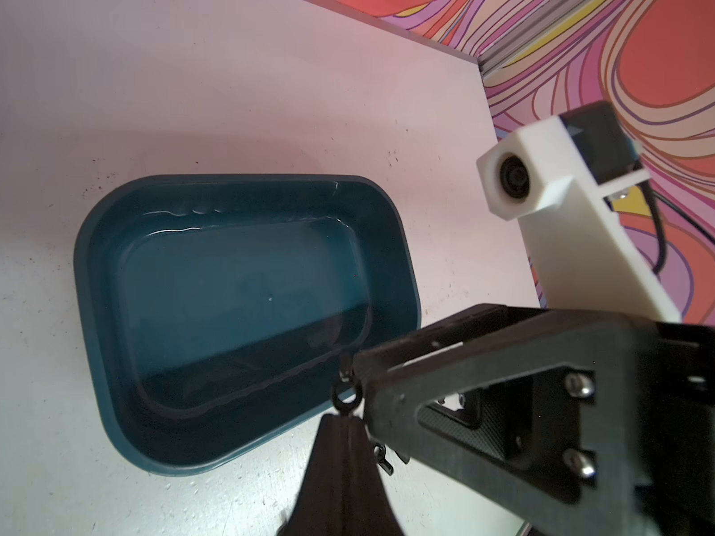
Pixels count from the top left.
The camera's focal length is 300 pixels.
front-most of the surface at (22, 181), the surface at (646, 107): surface at (22, 181)
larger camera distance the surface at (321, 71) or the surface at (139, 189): surface at (321, 71)
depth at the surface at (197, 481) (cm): 21
